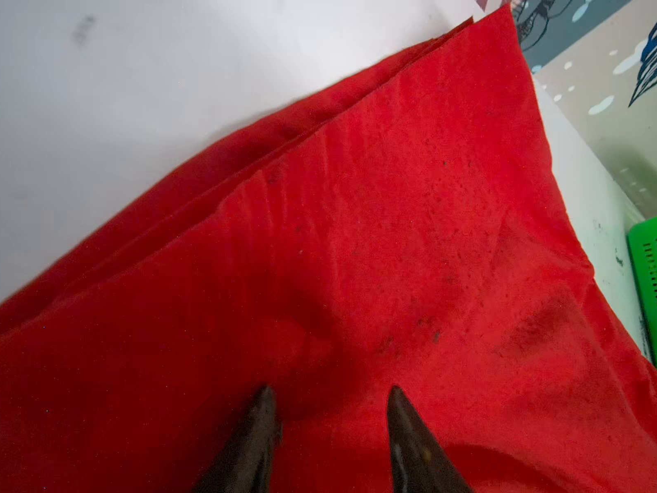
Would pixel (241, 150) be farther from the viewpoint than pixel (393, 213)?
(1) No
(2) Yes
(1)
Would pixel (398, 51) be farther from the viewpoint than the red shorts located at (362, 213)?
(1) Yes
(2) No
(1)
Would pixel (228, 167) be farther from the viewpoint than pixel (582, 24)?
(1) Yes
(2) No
(2)
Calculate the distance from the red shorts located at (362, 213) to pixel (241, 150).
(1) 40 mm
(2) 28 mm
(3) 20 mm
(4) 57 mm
(4)
